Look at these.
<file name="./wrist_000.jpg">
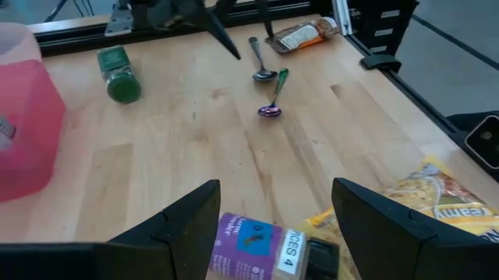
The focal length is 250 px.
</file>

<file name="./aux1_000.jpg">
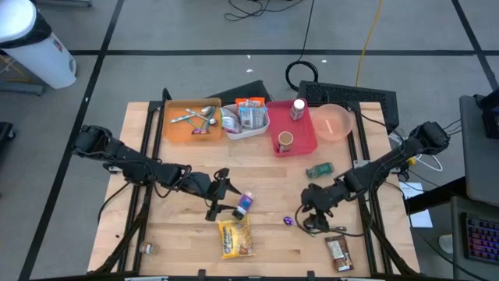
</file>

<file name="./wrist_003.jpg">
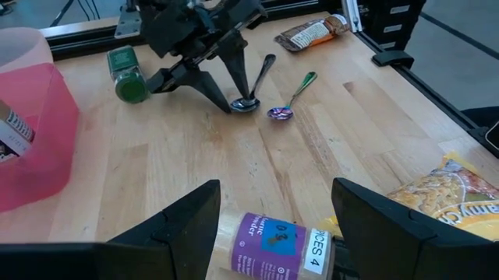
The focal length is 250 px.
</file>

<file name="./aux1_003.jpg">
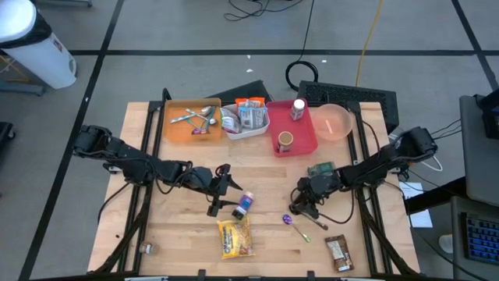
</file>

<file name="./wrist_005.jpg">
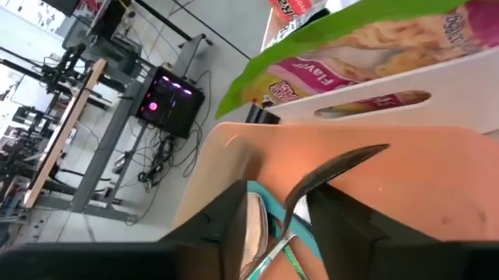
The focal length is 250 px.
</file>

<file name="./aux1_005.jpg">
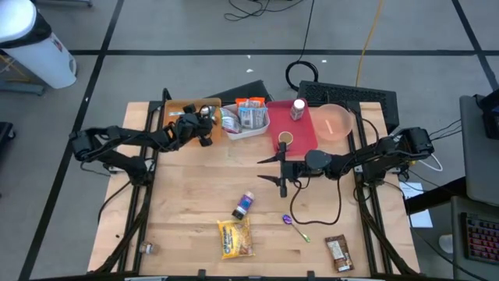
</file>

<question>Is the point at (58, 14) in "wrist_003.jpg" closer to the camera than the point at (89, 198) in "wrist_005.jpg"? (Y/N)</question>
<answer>N.</answer>
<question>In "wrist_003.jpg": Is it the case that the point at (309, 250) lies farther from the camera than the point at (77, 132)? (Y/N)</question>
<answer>N.</answer>
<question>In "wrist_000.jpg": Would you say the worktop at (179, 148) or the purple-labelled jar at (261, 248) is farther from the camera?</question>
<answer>The worktop.</answer>
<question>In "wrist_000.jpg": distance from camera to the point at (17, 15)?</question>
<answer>2.803 meters.</answer>
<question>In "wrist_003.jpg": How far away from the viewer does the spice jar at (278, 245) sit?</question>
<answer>0.177 meters.</answer>
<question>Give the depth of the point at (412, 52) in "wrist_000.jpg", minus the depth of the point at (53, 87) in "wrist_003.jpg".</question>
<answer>1.562 meters.</answer>
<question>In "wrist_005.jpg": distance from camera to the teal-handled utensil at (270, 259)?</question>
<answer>0.200 meters.</answer>
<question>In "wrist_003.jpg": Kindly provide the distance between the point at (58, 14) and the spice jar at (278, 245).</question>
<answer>3.882 meters.</answer>
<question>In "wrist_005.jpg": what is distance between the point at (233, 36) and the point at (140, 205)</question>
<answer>1.837 meters.</answer>
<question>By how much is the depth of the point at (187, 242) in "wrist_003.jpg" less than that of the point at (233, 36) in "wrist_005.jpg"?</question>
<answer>2.313 meters.</answer>
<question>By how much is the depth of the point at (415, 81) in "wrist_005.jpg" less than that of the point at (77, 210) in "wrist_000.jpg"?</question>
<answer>0.153 meters.</answer>
